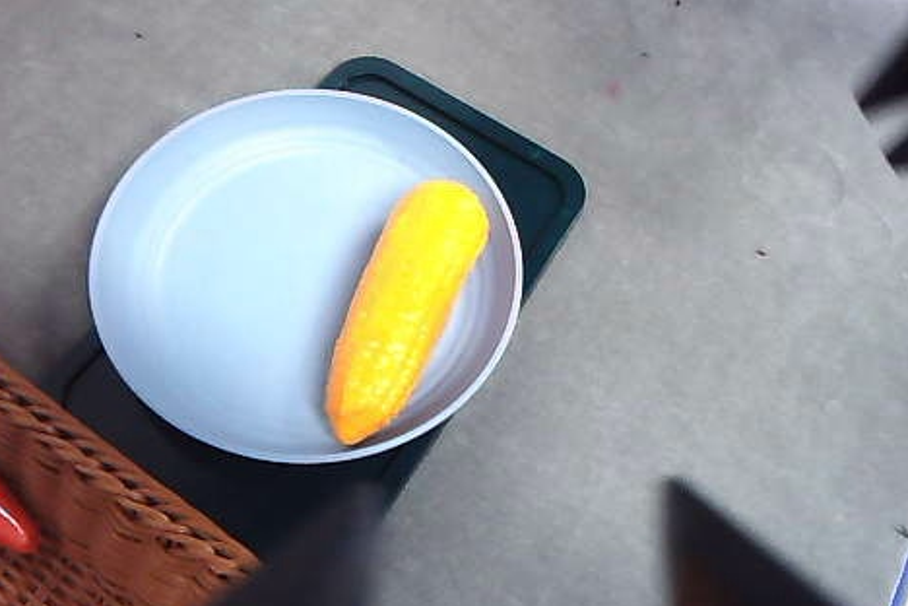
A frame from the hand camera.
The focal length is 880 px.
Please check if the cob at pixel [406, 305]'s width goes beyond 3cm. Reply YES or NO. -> YES
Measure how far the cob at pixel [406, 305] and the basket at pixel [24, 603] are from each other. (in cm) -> 20.1cm
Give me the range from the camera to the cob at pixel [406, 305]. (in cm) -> 42.4cm
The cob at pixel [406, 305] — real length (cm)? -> 14.5cm
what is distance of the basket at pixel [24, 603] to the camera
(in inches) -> 14.3in
